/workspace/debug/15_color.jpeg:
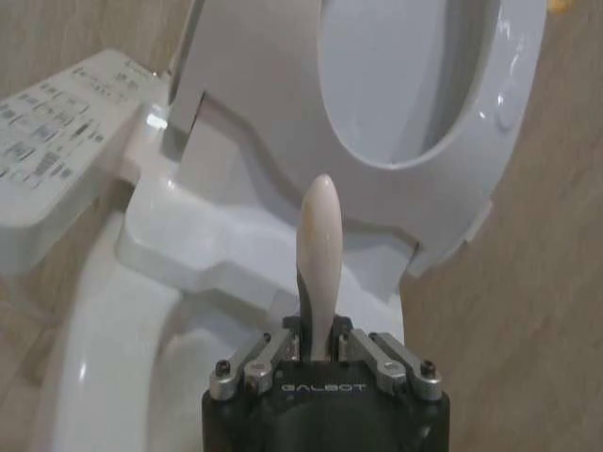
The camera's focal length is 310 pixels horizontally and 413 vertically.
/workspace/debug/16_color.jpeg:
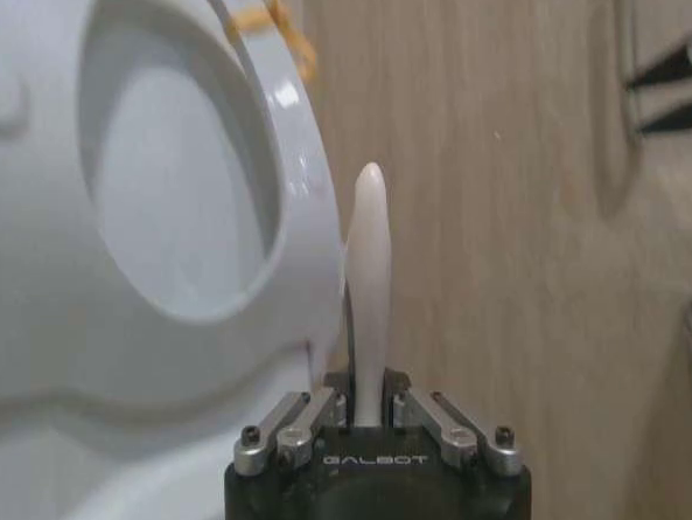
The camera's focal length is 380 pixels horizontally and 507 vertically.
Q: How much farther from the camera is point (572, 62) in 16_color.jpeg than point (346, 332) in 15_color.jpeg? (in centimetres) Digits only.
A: 42.6
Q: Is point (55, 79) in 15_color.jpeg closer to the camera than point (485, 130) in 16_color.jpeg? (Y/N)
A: Y
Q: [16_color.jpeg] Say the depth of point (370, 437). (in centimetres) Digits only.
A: 13.8
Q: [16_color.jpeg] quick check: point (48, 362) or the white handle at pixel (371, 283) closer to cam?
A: white handle at pixel (371, 283)
